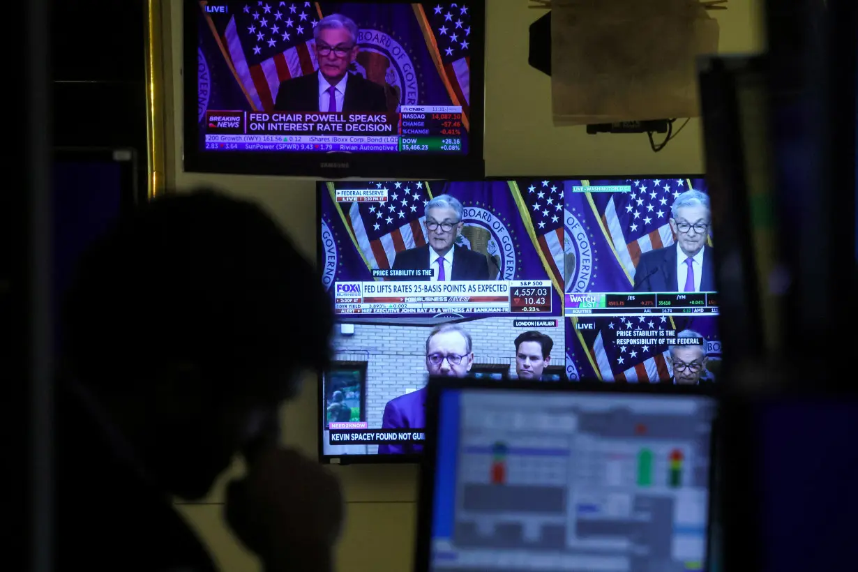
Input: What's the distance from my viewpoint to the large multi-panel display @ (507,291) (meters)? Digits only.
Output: 3.039
